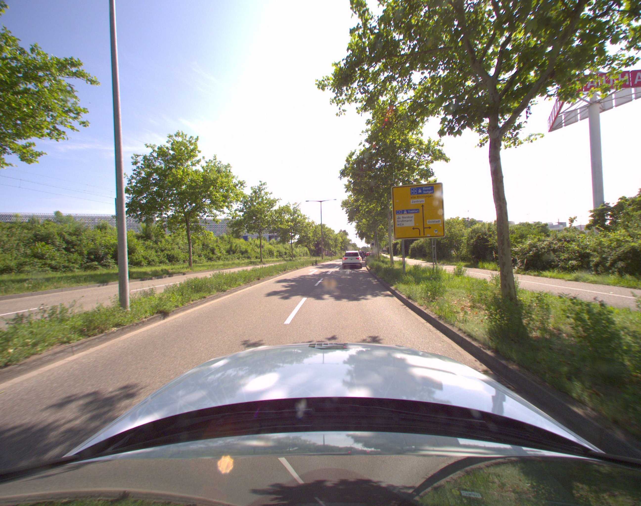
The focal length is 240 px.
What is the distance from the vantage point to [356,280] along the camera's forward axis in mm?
12955

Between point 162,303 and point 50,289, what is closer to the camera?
point 162,303

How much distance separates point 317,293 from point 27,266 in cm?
2817

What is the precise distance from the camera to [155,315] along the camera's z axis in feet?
17.9

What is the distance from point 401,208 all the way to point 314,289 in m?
7.52

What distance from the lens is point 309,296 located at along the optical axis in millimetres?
8592

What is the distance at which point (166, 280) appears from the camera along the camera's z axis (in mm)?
15108

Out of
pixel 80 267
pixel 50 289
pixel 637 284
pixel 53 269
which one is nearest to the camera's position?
pixel 637 284

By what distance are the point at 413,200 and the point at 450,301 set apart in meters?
8.94

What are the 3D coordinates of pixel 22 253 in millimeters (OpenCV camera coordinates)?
(-28396, 166, 22494)

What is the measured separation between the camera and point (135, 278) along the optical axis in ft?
47.9

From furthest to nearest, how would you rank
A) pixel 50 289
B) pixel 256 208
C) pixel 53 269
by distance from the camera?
pixel 256 208 > pixel 53 269 > pixel 50 289

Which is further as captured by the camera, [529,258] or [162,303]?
[529,258]

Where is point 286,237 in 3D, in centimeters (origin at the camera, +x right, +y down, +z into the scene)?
(-814, -289, 5101)

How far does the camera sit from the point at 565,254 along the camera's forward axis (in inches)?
470

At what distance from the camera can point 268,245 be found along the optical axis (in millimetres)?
73417

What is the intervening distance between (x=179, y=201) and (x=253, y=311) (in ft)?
69.0

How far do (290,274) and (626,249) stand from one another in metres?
16.4

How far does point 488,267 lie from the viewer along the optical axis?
1654 cm

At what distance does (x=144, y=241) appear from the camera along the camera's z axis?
122 feet

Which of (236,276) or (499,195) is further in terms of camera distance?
(236,276)

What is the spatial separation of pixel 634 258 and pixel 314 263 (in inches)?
956

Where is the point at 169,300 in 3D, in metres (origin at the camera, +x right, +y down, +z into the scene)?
(-4.03, 1.24, 6.20)
